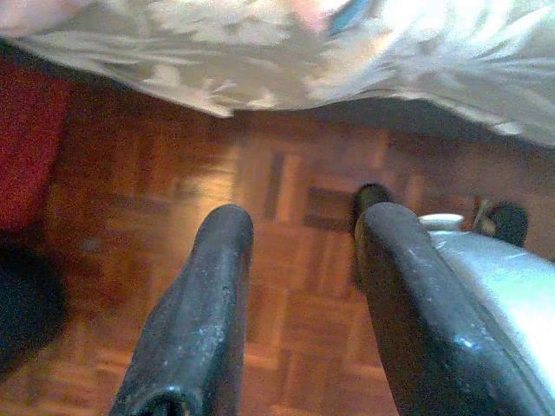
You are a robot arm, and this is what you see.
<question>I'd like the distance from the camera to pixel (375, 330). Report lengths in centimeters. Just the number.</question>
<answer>8.8</answer>
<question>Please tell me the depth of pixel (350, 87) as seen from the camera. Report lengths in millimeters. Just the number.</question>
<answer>270</answer>
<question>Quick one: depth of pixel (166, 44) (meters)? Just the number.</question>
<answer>0.280</answer>
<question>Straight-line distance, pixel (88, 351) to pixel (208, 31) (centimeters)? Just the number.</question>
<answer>78.4</answer>
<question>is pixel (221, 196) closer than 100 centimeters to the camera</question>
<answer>yep</answer>
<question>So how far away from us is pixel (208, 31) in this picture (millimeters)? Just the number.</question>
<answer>245</answer>
